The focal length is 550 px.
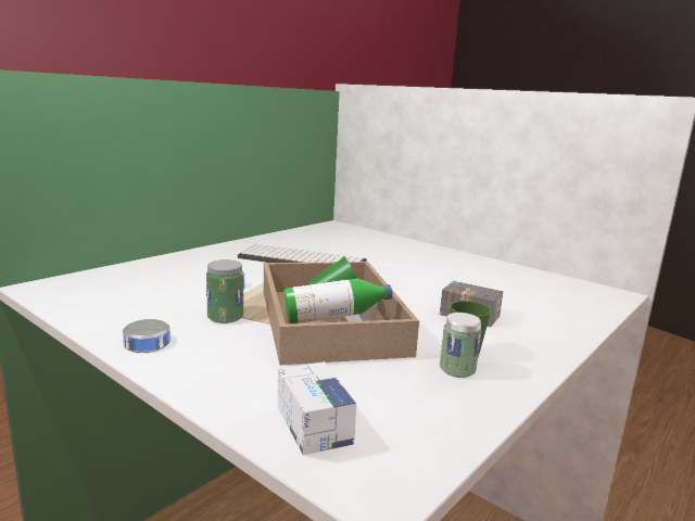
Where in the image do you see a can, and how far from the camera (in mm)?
[146, 335], 999 mm

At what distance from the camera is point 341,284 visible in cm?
104.9

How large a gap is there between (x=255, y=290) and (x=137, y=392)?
478 millimetres

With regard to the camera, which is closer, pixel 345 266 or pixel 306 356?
pixel 306 356

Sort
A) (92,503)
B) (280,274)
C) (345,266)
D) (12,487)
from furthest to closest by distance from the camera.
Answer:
1. (12,487)
2. (92,503)
3. (280,274)
4. (345,266)

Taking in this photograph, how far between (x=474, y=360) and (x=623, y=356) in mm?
802

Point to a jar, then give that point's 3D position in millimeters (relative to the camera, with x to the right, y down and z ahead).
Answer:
(460,344), at (198, 147, 956)

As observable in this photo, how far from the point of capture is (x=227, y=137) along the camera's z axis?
168.2 centimetres

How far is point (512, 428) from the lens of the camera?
83.6cm

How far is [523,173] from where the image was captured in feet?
5.347

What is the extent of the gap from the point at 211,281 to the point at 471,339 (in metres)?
0.532

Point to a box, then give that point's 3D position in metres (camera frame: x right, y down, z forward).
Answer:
[316,407], at (-0.042, 0.199, 0.740)

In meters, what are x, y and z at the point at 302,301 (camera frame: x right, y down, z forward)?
(-0.084, 0.076, 1.020)

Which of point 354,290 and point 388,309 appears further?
point 388,309

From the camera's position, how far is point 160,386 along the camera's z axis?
2.944 feet

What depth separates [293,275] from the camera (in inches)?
52.44

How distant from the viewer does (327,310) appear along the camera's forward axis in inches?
40.66

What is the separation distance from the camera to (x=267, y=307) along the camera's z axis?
121.8cm

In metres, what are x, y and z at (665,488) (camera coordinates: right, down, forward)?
(1.190, 0.856, 2.049)

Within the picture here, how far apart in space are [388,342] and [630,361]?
0.893 metres
